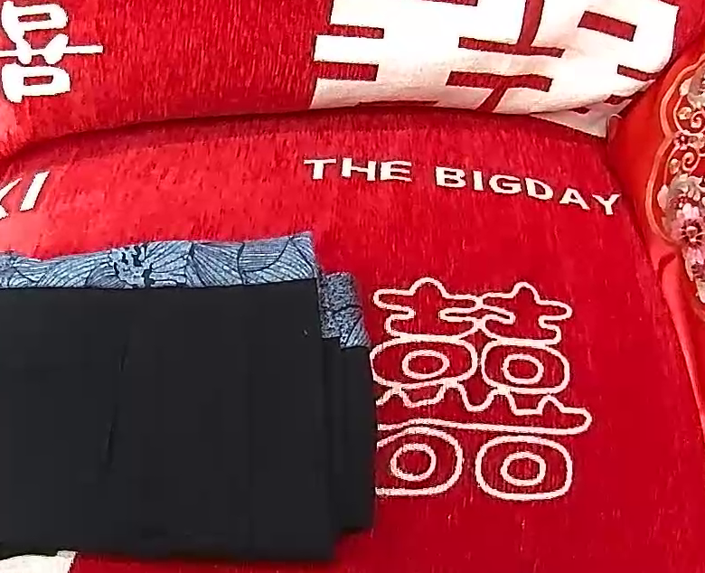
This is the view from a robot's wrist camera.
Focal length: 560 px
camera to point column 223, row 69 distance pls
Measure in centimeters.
~48.6 centimeters
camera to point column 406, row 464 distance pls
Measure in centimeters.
~38.7 centimeters
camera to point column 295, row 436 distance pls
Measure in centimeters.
~32.2 centimeters
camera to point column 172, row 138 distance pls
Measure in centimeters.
~53.9 centimeters
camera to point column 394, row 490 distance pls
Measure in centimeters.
~37.3 centimeters
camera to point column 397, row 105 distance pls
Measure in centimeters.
~56.0 centimeters
